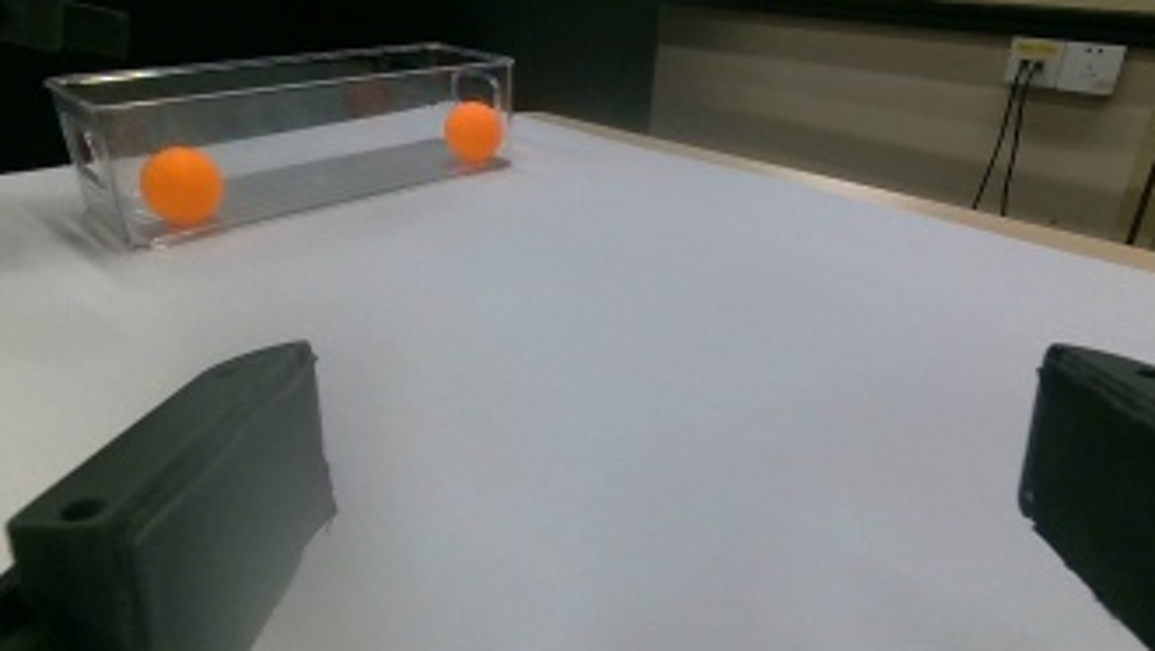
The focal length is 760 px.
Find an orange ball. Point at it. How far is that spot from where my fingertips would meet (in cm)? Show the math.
Where the fingertips would meet: at (661, 366), depth ≈ 11.2 cm
Orange ball: at (183, 183), depth ≈ 38.5 cm
Forward = object depth - fingertip depth = 38.5 - 11.2 = 27.3 cm
Right of the fingertips ≈ -22.1 cm
Down from the fingertips ≈ -7.6 cm
Total distance = √(forward² + right² + down²) = √(27.3² + (-22.1)² + (-7.6)²) = 35.9 cm
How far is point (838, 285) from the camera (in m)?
0.36
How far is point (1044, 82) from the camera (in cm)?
130.7
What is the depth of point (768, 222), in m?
0.44
